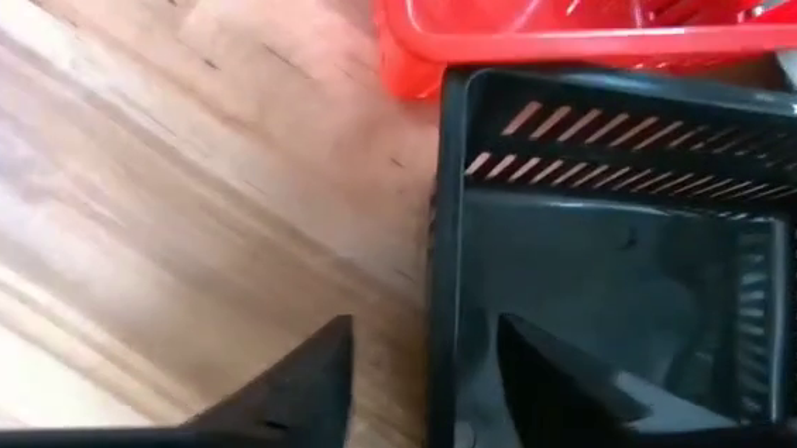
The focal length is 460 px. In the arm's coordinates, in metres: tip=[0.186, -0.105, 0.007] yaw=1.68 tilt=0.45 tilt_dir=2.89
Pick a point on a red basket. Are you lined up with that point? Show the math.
Red basket: pixel (707, 34)
Going straight down, the gripper lands at: (409, 323)
Error right in the picture ≈ 0.051 m
Error up in the picture ≈ 0.063 m
Picture right, in the arm's axes = (cos(yaw), sin(yaw)) = (cos(1.68), sin(1.68)) = (-0.109, 0.994)
Picture up, in the arm's axes = (-sin(yaw), cos(yaw)) = (-0.994, -0.109)
Move = error right · picture right + error up · picture up = 0.051 · (-0.109, 0.994) + 0.063 · (-0.994, -0.109) = (-0.068, 0.044) m
New position = tip + move = (0.186, -0.105) + (-0.068, 0.044) = (0.118, -0.061) m
Distance to move = √((-0.068)² + 0.044²) = 0.081 m
Lined up (within 0.02 m)? 0.081 ≥ 0.02, so no
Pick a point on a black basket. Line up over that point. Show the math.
Black basket: pixel (631, 217)
Going straight down, the gripper lands at: (409, 323)
Error right in the picture ≈ 0.074 m
Error up in the picture ≈ 0.034 m
Picture right, in the arm's axes = (cos(yaw), sin(yaw)) = (cos(1.68), sin(1.68)) = (-0.109, 0.994)
Picture up, in the arm's axes = (-sin(yaw), cos(yaw)) = (-0.994, -0.109)
Move = error right · picture right + error up · picture up = 0.074 · (-0.109, 0.994) + 0.034 · (-0.994, -0.109) = (-0.042, 0.070) m
New position = tip + move = (0.186, -0.105) + (-0.042, 0.070) = (0.144, -0.035) m
Distance to move = √((-0.042)² + 0.070²) = 0.082 m
Lined up before moving (within 0.02 m)? 0.082 ≥ 0.02, so no
